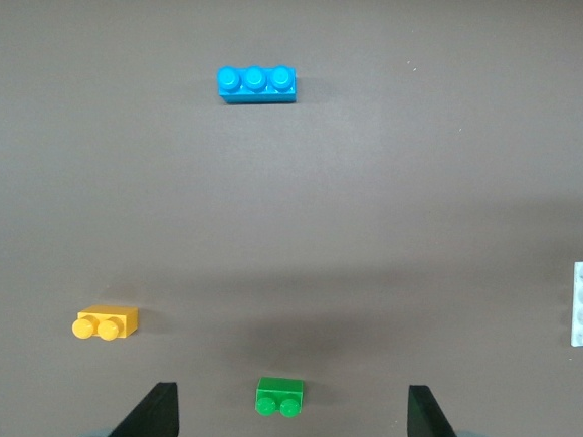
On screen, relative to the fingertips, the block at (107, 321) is higher.
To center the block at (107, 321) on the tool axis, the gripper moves 0.262m left and 0.064m down.
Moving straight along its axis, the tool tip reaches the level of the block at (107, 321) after 0.325m.
